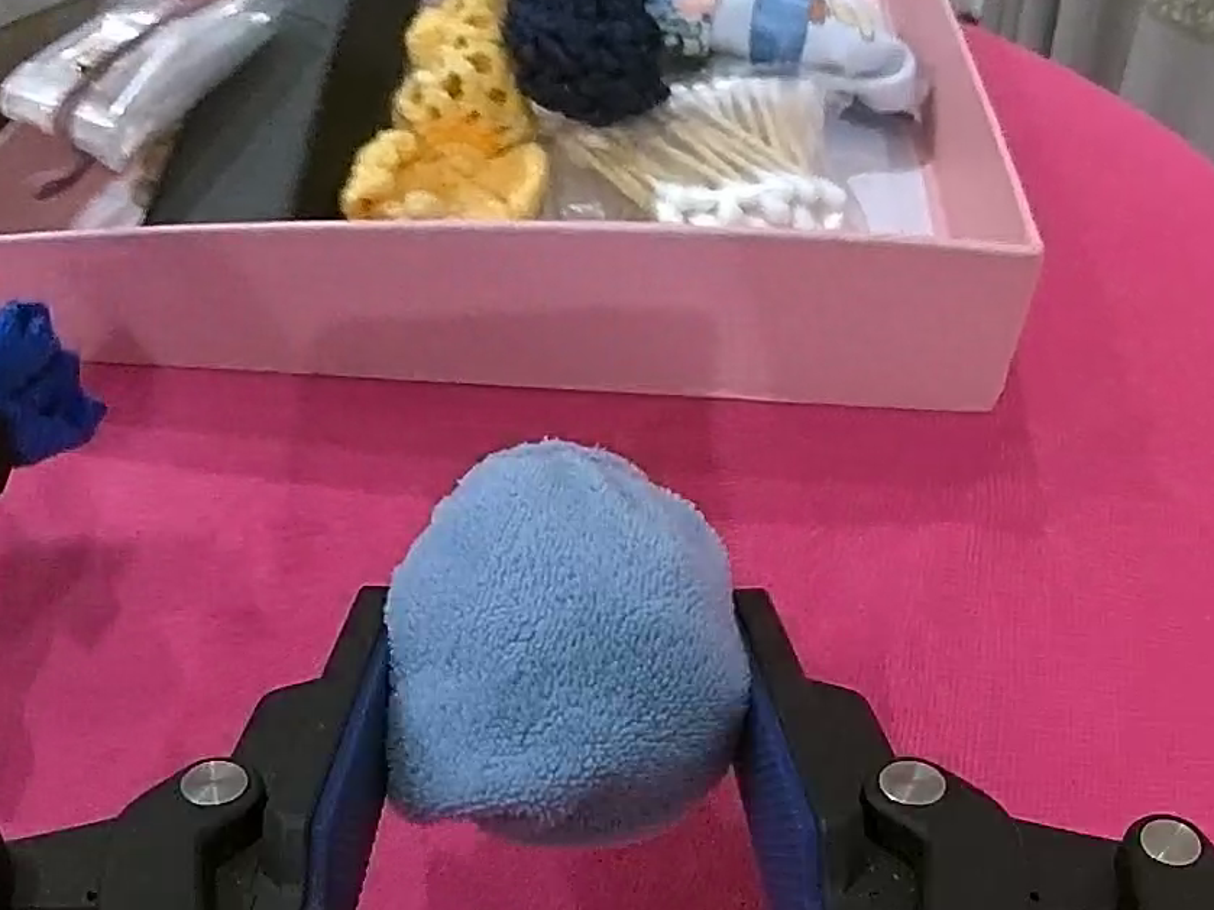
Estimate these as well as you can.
**Question:** Can you tell whether the light blue fleece cloth is broader than 2.6 inches? Write 1 for yes and 0 for no.
**Answer:** 0

**Question:** Out of the navy pompom at pixel x=579, y=28 and the pink box, which is closer in? Reply in plain English.
**Answer:** That's the pink box.

